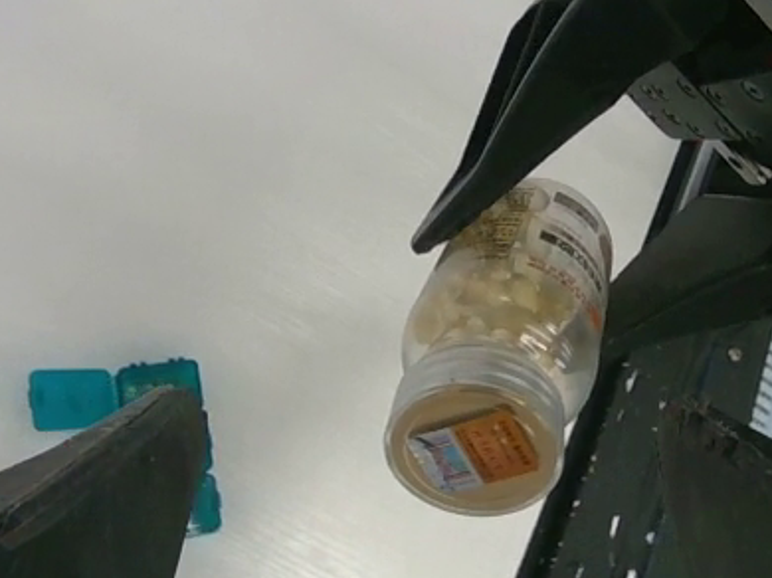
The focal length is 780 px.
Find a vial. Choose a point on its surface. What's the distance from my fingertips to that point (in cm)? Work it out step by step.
Where the fingertips would meet: pixel (427, 404), depth ≈ 14.9 cm
Vial: pixel (503, 333), depth ≈ 17.7 cm
Ahead = object depth - fingertip depth = 17.7 - 14.9 = 2.8 cm
Right of the fingertips ≈ 1.7 cm
Down from the fingertips ≈ -1.3 cm
Distance = √(ahead² + right² + down²) = √(2.8² + 1.7² + (-1.3)²) = 3.5 cm
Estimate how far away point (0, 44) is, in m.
0.414
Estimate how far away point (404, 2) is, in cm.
52.3
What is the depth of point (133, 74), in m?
0.437
